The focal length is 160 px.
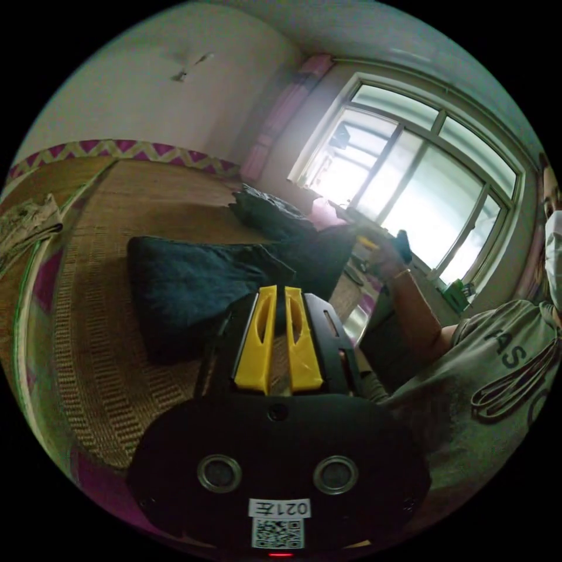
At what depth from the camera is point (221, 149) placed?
4.578 feet

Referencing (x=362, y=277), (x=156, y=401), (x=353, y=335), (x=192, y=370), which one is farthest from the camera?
(x=362, y=277)

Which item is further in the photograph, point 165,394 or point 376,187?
point 376,187

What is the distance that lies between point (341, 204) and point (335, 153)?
2.049 ft

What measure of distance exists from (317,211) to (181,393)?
3.859 feet

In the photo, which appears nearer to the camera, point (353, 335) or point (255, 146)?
point (353, 335)

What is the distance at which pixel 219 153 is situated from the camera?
140.7 cm

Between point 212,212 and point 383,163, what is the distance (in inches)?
61.34

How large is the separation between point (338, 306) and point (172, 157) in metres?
1.944

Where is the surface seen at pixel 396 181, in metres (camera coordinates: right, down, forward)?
(1.003, -0.932, 1.101)

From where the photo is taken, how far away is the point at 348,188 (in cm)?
140.3

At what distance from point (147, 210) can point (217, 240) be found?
0.266 metres

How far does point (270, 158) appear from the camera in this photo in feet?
5.073

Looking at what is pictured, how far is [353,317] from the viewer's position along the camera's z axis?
18.71 inches

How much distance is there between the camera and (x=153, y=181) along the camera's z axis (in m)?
0.577

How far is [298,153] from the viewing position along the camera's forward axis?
1389mm

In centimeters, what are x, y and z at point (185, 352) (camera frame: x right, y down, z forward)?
(-12.4, 8.3, 17.6)

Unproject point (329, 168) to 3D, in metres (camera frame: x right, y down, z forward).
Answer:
(0.467, -1.234, 1.443)

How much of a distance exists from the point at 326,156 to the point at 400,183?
0.825m

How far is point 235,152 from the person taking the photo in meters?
1.524

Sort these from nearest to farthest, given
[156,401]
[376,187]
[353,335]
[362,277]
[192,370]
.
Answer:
[156,401] < [192,370] < [353,335] < [362,277] < [376,187]

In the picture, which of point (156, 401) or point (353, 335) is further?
point (353, 335)

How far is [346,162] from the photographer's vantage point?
134.7cm
